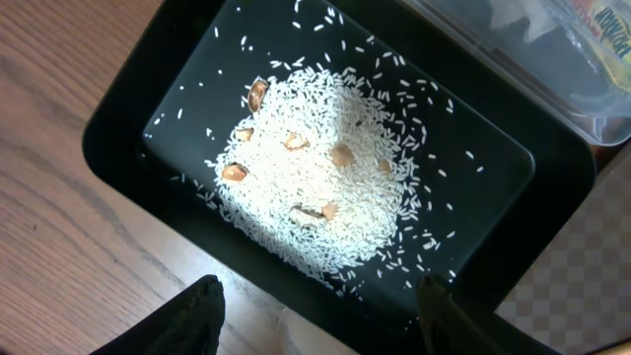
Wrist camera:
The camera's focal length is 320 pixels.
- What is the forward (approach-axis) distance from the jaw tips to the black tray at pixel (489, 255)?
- 111 mm in the pointing direction.
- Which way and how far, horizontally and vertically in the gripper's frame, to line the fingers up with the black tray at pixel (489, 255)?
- It's 124 mm to the right and 79 mm down in the gripper's frame.
